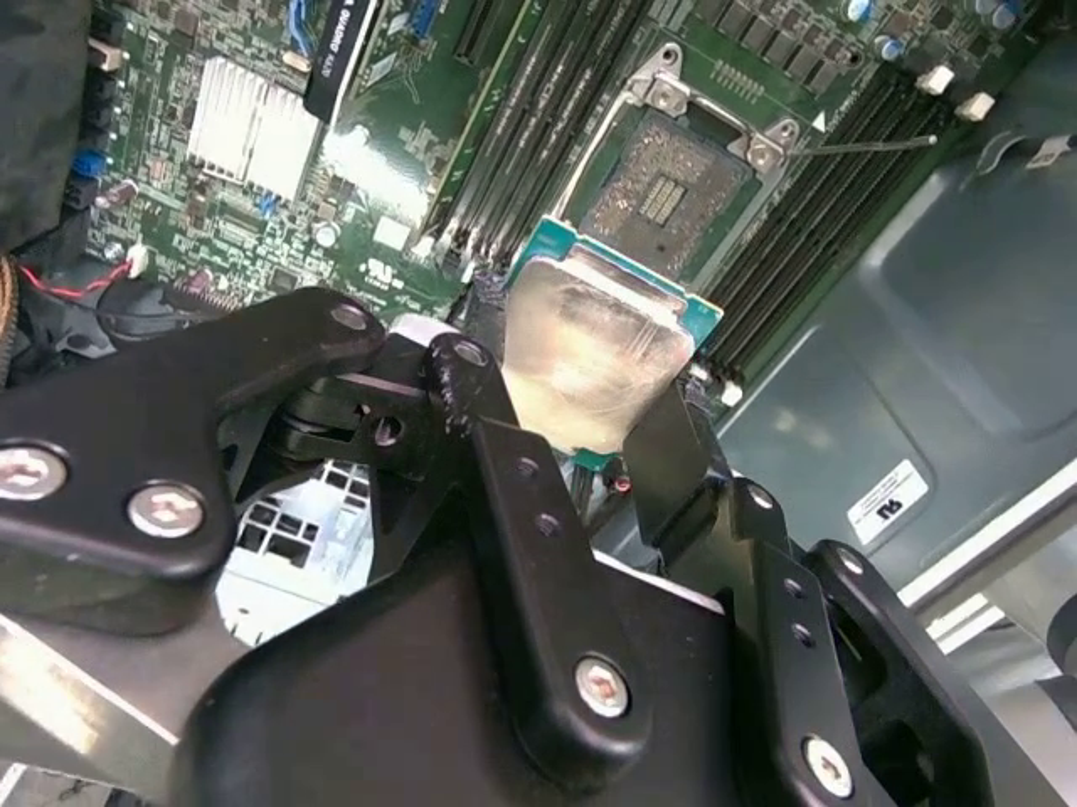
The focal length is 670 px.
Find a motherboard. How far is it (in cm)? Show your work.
Position in the image: (724, 142)
Edge pixels: (96, 181), (901, 181)
Apparent span = 901 - 96 = 805 px
Actual span ≈ 33.4 cm
Distance from the camera = focal length * actual span / apparent span = 670 * 33.4 / 805 = 27.8 cm
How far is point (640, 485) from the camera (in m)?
0.14
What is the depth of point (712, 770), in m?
0.07
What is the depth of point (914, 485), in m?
0.22
